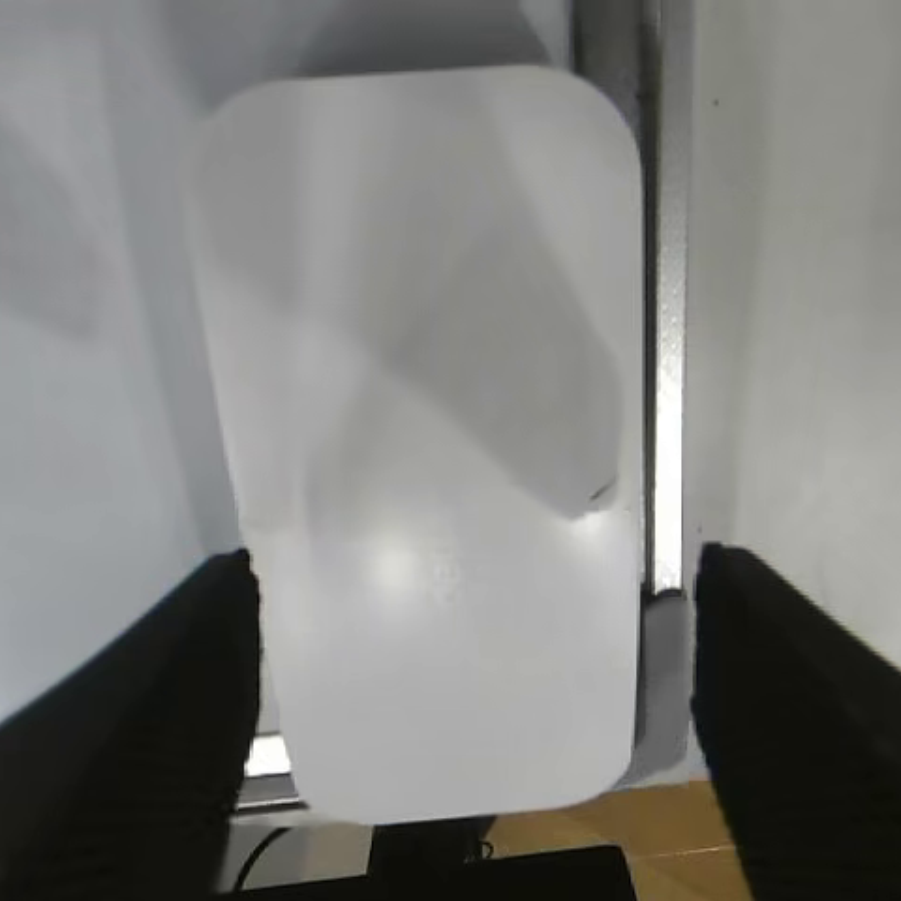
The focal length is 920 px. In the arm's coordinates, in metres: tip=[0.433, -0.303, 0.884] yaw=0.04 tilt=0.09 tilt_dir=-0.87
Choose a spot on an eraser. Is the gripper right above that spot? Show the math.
Eraser: at (425, 432)
Going straight down, the gripper lands at: (463, 513)
Gap right in the picture: about -0.005 m
Gap up in the picture: about 0.013 m
Picture right, in the arm's axes = (cos(yaw), sin(yaw)) = (cos(0.04), sin(0.04)) = (0.999, 0.040)
Picture up, in the arm's axes = (-sin(yaw), cos(yaw)) = (-0.040, 0.999)
Move = gap right * picture right + gap up * picture up = -0.005 * (0.999, 0.040) + 0.013 * (-0.040, 0.999) = (-0.006, 0.013) m
New position = tip + move = (0.433, -0.303) + (-0.006, 0.013) = (0.427, -0.290) m
Length of the move = sqrt((-0.006)^2 + 0.013^2) = 0.014 m
Lined up (within 0.02 m)? 0.014 < 0.02, so yes
